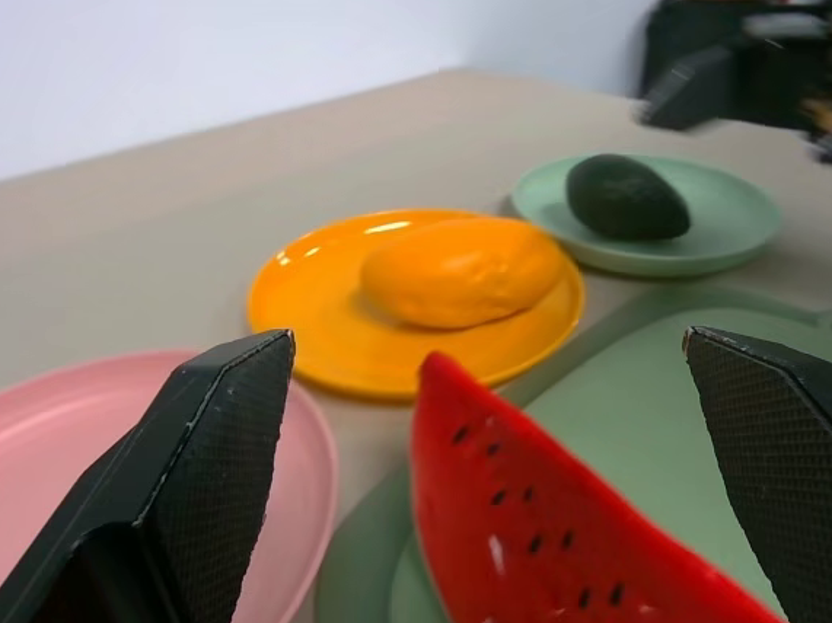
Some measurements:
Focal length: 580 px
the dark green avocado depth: 38.0 cm
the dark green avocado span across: 7.8 cm
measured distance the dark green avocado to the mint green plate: 10.1 cm
